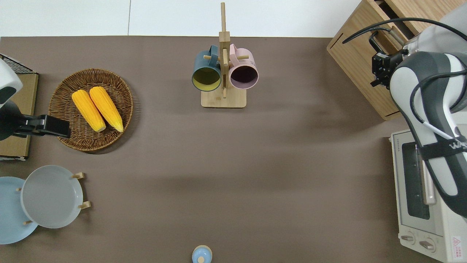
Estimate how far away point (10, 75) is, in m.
0.353
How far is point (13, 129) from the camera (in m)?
0.407
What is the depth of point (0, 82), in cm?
34.5
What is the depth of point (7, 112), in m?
0.391
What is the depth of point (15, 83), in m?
0.354
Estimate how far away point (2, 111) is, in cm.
38.4
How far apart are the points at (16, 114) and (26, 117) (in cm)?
2.0
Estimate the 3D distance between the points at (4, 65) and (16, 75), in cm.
1.9
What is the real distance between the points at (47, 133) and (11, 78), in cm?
14.4
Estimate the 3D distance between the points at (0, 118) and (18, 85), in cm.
6.7
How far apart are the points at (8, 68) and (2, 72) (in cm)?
1.2
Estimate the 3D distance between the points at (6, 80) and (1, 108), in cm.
6.2
